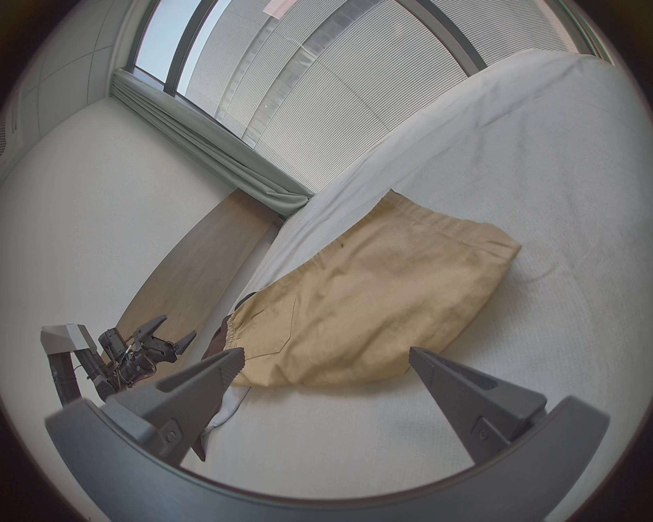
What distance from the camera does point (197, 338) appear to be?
28.98 inches

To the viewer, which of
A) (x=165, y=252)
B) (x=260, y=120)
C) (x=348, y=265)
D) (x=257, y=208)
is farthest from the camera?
(x=257, y=208)

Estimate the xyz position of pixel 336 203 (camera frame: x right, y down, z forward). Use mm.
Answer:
(38, -204, 598)

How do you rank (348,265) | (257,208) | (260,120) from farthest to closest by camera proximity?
1. (257,208)
2. (260,120)
3. (348,265)

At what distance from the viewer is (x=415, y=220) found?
0.217 m

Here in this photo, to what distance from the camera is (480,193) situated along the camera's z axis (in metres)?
0.154

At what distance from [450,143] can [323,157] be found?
947mm

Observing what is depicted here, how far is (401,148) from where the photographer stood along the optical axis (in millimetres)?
457

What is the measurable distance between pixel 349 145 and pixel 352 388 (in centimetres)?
117.2

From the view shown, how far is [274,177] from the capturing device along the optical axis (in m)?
1.132

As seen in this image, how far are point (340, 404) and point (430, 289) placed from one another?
137mm

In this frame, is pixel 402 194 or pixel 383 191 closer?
pixel 402 194

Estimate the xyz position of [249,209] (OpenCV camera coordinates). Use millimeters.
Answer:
(-566, -391, 1225)

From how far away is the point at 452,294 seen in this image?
0.110 m

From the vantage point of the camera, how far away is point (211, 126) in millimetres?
886

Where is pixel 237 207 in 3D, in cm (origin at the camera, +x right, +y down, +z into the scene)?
(-63.5, -39.8, 117.0)

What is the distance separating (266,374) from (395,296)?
0.680 feet

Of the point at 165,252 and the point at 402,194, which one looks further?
the point at 165,252

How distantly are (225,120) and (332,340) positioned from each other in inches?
61.85

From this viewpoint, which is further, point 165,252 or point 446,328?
point 165,252

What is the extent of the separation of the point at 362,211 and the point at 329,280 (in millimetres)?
189

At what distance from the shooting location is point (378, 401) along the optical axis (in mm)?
118

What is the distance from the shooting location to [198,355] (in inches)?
27.81
